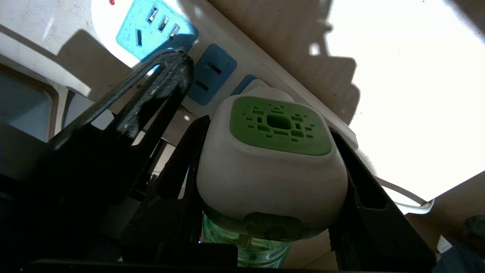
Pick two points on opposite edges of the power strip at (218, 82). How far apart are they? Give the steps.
Physical size ≈ 5.4 cm
Opposite edges: (195, 114), (250, 39)
Size in pixels = sqrt((250 - 195)^2 + (114 - 39)^2) = 93 px
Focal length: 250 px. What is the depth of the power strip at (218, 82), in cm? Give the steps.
Distance from the camera = focal length * physical size / size in pixels = 250 * 5.4 / 93 = 14.5 cm
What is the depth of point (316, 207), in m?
0.075
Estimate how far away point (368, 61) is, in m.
0.155
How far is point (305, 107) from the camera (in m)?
0.098
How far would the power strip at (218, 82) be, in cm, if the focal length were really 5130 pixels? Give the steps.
Distance from the camera = focal length * physical size / size in pixels = 5130 * 5.4 / 93 = 297.9 cm
